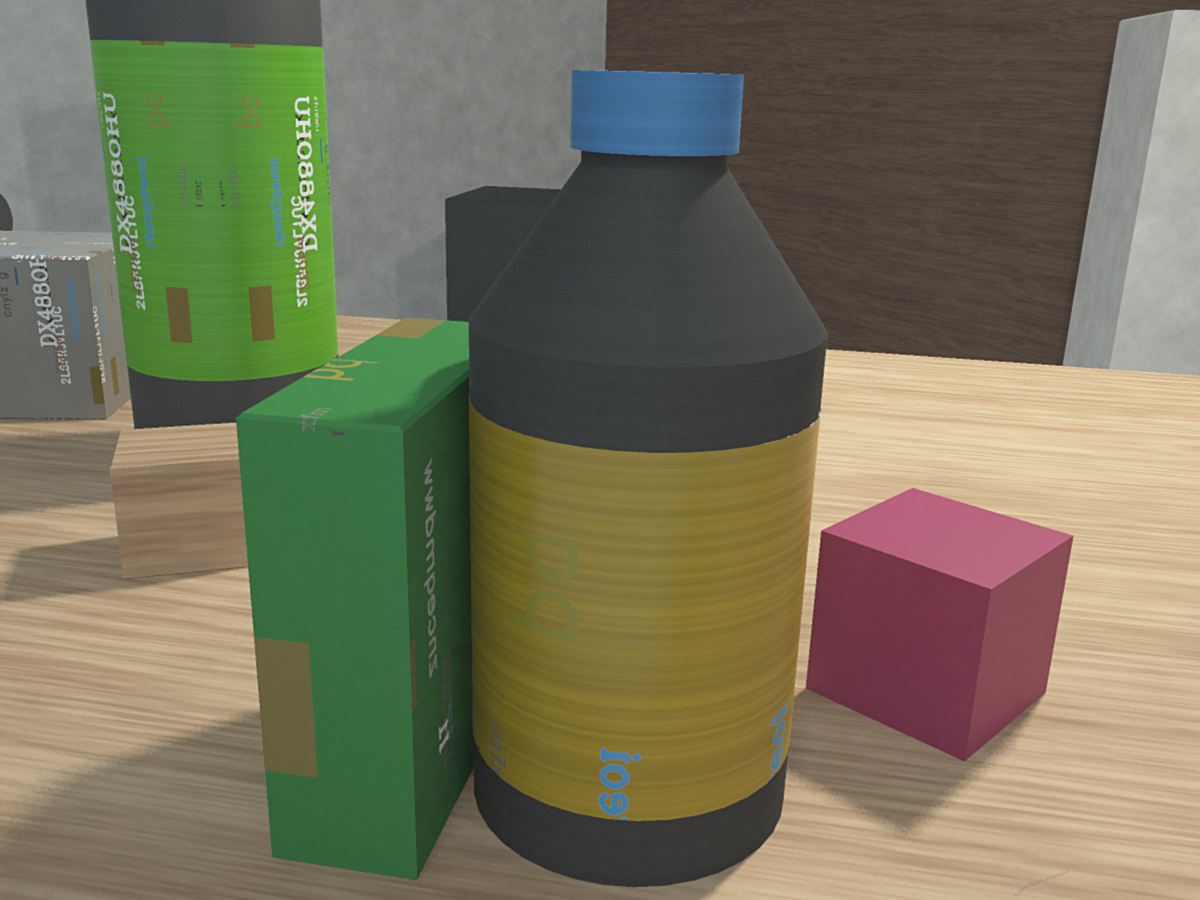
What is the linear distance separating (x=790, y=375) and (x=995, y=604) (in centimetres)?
8.9

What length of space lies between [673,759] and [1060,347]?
2.54 metres

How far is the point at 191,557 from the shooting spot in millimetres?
332

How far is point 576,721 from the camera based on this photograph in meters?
0.20

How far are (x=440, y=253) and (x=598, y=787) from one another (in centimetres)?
340.9

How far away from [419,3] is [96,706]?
10.819ft

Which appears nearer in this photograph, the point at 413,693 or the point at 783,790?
the point at 413,693

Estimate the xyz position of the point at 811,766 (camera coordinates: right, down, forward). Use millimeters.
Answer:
(47, 70, 249)

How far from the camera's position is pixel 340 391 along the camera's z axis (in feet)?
0.66

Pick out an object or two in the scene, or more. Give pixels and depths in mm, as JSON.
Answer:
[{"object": "cube", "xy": [178, 500], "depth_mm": 325}, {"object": "bottle", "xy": [640, 500], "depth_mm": 185}]

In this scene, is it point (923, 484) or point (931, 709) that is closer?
point (931, 709)

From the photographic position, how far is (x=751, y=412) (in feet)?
0.61

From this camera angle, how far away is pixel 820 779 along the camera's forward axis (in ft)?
0.80

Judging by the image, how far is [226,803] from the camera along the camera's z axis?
23.1cm

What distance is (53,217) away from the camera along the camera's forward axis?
9.304 ft

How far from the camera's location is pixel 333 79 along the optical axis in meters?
3.16

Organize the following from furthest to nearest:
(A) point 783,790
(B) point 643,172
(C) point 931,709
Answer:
1. (C) point 931,709
2. (A) point 783,790
3. (B) point 643,172

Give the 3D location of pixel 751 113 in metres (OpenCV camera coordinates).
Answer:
(0.430, -0.954, 3.165)
